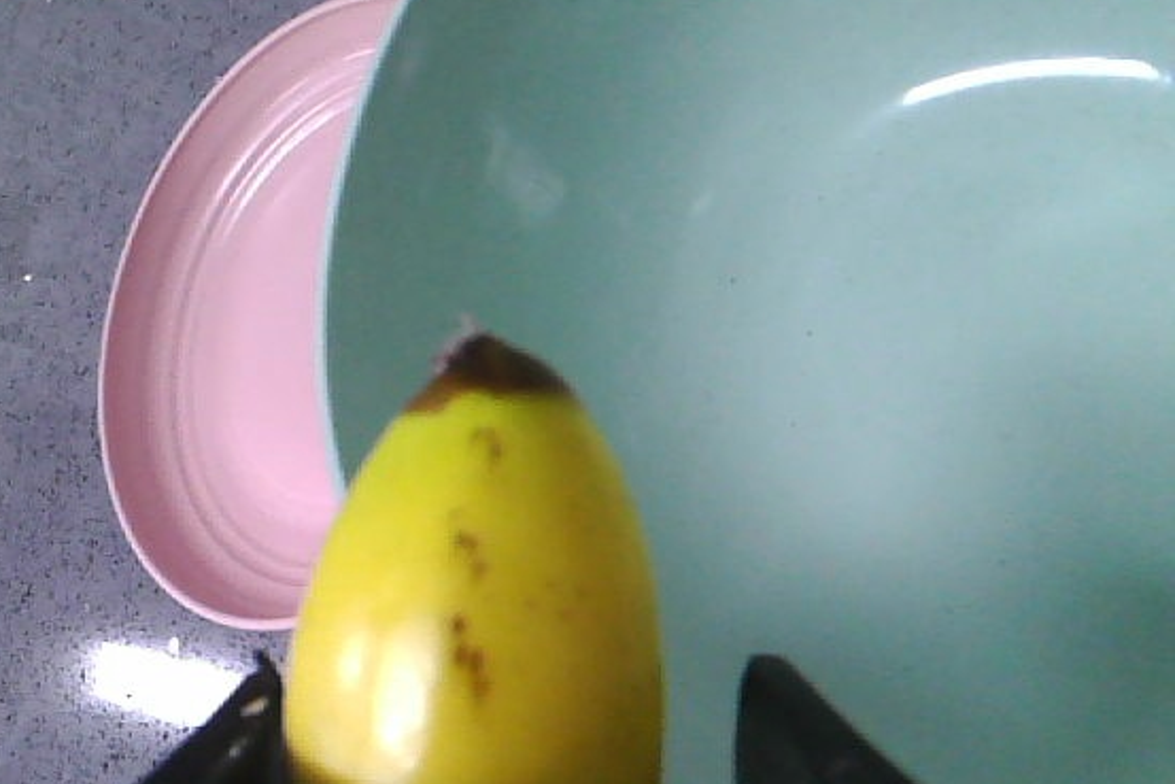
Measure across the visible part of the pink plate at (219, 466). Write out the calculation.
True span ≈ 19.2 cm
Opposite edges: (197, 611), (265, 39)
Apparent span = √((265 - 197)² + (611 - 39)²) = 576 px
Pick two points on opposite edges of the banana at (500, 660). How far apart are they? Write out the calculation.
True span ≈ 3.5 cm
Opposite edges: (292, 660), (659, 660)
Apparent span = 659 - 292 = 367 px
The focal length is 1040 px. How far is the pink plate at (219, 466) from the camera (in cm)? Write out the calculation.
Depth = focal length × true span / apparent span = 1040 × 19.2 / 576 = 34.7 cm
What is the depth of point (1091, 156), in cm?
20.9
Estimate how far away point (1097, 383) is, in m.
0.20
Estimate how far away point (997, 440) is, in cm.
20.9
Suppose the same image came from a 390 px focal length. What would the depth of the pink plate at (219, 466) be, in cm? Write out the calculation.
Depth = focal length × true span / apparent span = 390 × 19.2 / 576 = 13.0 cm
